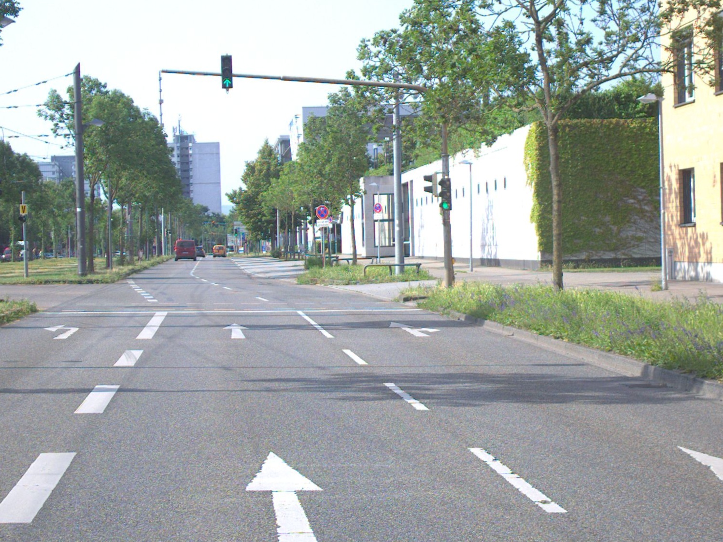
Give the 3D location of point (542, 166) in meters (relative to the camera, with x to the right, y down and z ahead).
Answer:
(7.30, -4.17, 66.77)

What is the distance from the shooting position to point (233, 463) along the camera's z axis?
1113cm

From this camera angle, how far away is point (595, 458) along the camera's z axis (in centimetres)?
1139

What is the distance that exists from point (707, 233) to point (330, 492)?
36.1m

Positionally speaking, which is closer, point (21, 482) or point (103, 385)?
point (21, 482)

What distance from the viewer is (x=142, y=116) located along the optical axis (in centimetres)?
7228

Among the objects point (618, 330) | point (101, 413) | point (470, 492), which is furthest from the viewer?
point (618, 330)

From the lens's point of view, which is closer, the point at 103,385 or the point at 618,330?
the point at 103,385

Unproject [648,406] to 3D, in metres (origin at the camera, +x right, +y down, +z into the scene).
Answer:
(2.57, 1.21, 14.88)

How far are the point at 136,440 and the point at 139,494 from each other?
269cm

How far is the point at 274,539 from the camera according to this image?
820 cm

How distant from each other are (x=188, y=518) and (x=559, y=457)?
135 inches

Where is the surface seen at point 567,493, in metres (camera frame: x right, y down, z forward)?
(1.23, 1.32, 9.89)

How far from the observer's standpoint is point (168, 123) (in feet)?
245

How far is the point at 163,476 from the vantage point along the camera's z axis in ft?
34.4

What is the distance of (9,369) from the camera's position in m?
19.2

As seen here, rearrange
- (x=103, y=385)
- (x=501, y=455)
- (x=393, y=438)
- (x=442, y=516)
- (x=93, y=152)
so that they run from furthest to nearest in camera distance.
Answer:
1. (x=93, y=152)
2. (x=103, y=385)
3. (x=393, y=438)
4. (x=501, y=455)
5. (x=442, y=516)

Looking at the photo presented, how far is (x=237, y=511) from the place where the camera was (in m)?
9.14

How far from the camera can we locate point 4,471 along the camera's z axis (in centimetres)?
1072

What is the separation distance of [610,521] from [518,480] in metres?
1.56

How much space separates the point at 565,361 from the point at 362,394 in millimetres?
4821

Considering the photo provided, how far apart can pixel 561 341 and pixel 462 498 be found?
14.7 meters

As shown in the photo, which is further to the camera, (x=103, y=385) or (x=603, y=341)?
(x=603, y=341)
